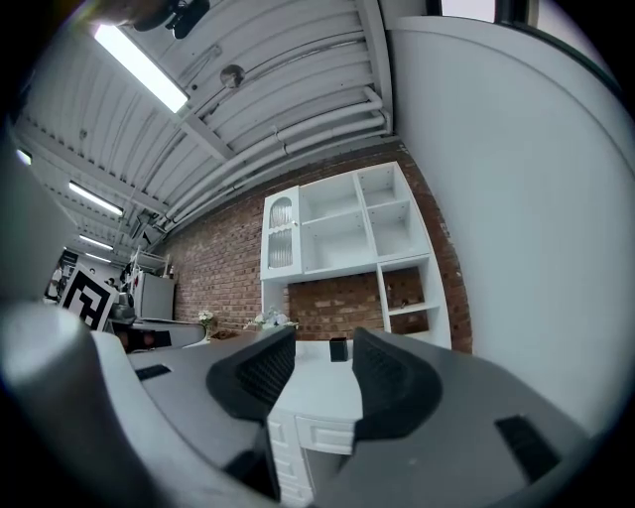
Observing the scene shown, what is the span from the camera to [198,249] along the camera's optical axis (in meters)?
1.810

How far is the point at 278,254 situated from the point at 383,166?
0.892 meters

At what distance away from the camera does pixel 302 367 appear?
2.436ft

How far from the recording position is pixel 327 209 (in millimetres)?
1154

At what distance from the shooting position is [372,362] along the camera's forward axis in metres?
0.074

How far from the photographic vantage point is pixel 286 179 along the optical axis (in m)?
1.568

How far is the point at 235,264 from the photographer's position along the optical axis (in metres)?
1.447

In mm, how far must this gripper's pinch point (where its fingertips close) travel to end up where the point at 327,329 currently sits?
999

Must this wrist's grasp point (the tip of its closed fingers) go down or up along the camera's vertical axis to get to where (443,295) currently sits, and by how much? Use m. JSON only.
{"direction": "down", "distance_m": 0.138}

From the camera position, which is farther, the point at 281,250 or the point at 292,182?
the point at 292,182

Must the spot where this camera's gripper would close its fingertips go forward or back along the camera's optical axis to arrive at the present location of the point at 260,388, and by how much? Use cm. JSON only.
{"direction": "back", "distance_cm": 4.8}

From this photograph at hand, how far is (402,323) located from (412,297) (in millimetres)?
182

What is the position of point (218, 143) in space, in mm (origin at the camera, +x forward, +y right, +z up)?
(1291, -1172, 1273)

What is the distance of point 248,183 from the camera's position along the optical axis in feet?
5.669

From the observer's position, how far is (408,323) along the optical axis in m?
0.819

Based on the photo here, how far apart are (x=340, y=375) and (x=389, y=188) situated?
4.150 feet

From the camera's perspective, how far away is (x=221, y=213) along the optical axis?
182.9 cm

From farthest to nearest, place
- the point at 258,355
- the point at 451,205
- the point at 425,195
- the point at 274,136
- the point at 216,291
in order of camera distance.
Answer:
the point at 216,291, the point at 274,136, the point at 425,195, the point at 451,205, the point at 258,355

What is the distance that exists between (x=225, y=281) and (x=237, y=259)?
0.911ft

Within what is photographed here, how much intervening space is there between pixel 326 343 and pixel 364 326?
269 millimetres

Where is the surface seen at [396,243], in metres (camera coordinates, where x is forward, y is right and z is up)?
(0.932, 0.501, 0.070)

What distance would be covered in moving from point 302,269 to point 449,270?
97.4 cm

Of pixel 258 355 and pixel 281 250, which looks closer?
pixel 258 355

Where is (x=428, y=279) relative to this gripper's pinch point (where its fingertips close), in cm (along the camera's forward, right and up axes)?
(59.0, 57.9, -8.2)

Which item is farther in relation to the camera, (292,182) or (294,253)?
(292,182)

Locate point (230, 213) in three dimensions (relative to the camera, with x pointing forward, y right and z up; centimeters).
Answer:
(174.1, -116.9, 52.3)

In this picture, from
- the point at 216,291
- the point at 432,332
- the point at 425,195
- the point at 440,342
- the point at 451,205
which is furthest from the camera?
the point at 216,291
